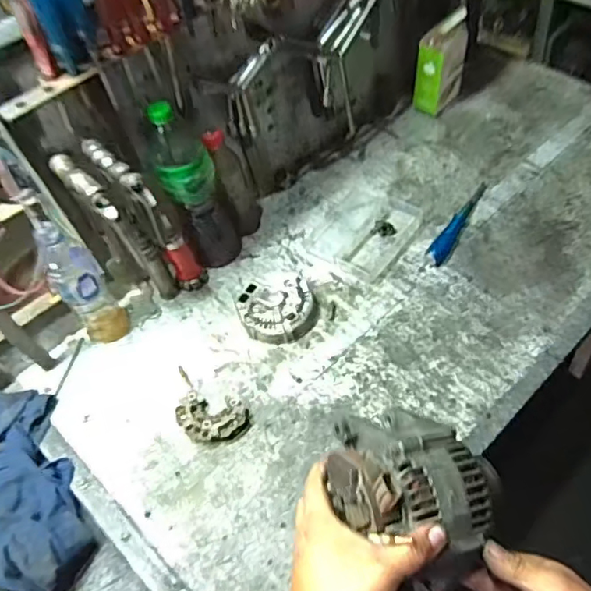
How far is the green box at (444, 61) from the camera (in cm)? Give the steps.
Opposite edges: (448, 16), (435, 117)
Physical size ~ 18.7 cm
Size in the image = sqrt((448 - 435)**2 + (117 - 16)**2) = 102 px
Focal length ~ 560 px
Depth = focal length * physical size / size in the image = 560 * 18.7 / 102 = 102.7 cm
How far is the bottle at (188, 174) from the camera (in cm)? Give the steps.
Opposite edges: (150, 103), (234, 260)
Physical size ~ 26.3 cm
Size in the image = sqrt((234 - 150)**2 + (260 - 103)**2) = 178 px
Depth = focal length * physical size / size in the image = 560 * 26.3 / 178 = 82.7 cm
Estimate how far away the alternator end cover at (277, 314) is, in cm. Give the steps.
Opposite edges: (236, 308), (318, 308)
Physical size ~ 12.5 cm
Size in the image = 318 - 236 = 82 px
Depth = focal length * physical size / size in the image = 560 * 12.5 / 82 = 85.4 cm
